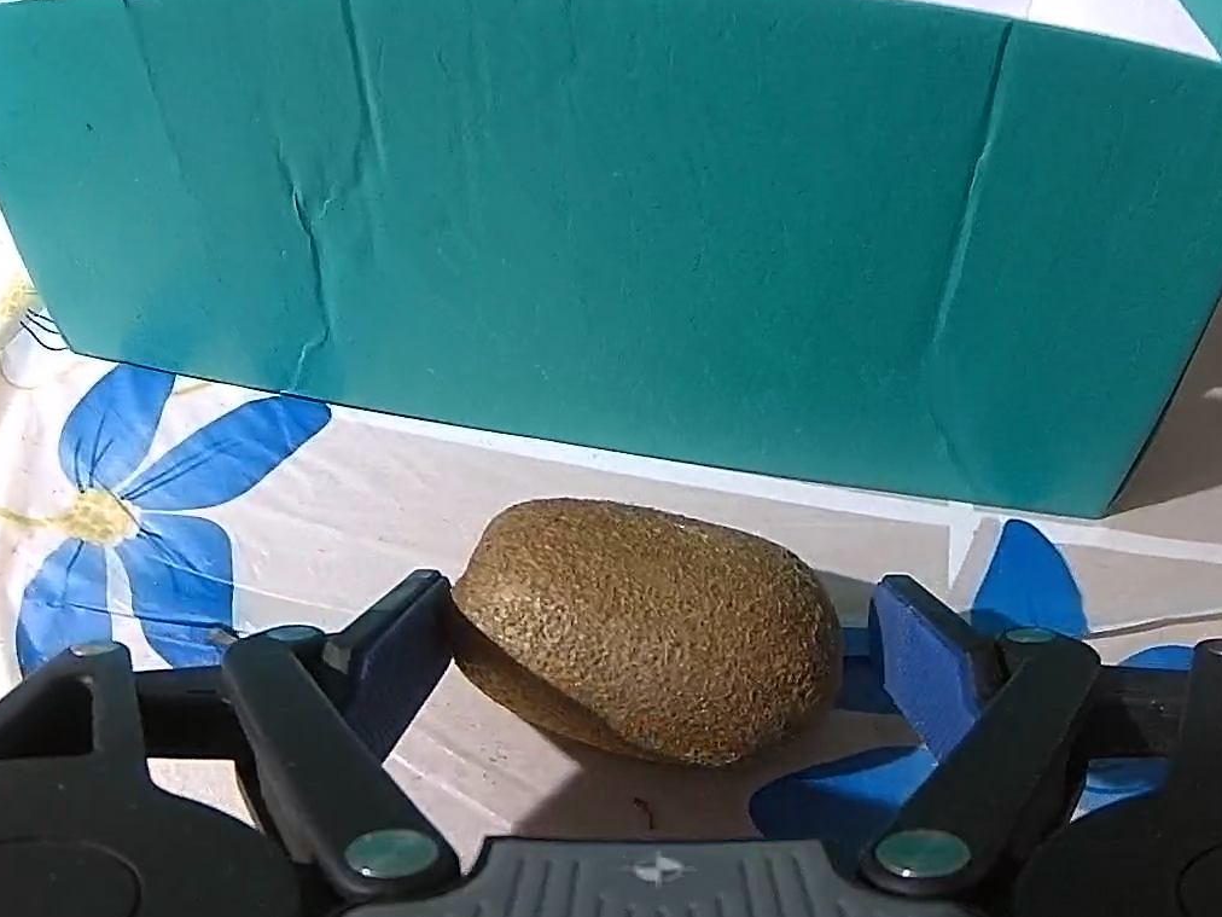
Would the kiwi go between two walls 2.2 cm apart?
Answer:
no
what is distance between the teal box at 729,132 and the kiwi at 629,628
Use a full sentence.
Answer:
The direct distance between the teal box at 729,132 and the kiwi at 629,628 works out to 7.9 cm.
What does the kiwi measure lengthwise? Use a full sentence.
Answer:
Measured along its longest side, the kiwi is about 6.4 cm.
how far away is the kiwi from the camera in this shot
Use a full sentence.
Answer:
The z-distance from the camera to the kiwi is 13.5 cm.
